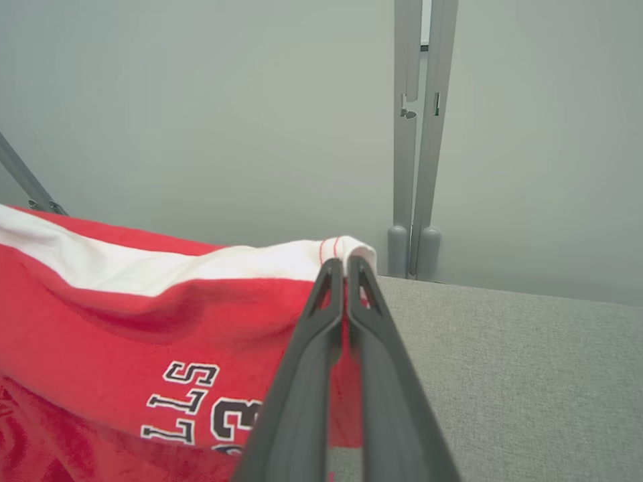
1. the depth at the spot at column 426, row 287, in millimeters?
413 mm
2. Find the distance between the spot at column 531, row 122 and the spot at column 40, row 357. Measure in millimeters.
597 mm
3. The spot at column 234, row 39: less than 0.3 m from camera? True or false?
false
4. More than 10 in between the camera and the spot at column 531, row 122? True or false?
true
